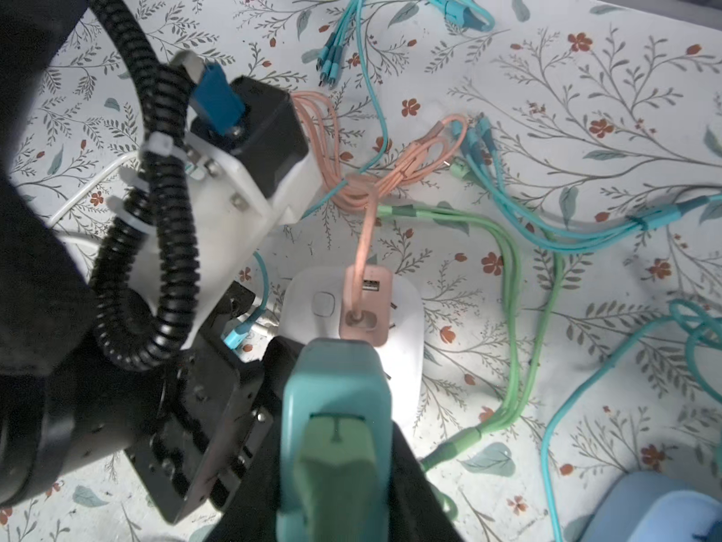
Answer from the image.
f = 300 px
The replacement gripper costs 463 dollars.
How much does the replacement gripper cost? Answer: The replacement gripper costs 463 dollars.
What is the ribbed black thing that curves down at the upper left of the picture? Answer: A corrugated cable sleeve
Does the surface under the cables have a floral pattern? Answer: Yes, it is printed with flowers, stems and leaves.
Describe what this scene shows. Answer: Part of a robot arm with black and white parts reaches over a pale surface printed with flowers and leaves. Orange, green and teal cables are spread out across it, and a rounded white device sits near the middle with an orange plug on it.
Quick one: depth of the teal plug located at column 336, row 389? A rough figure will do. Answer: About 0.07 meters.
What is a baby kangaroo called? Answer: A baby kangaroo is called a joey.
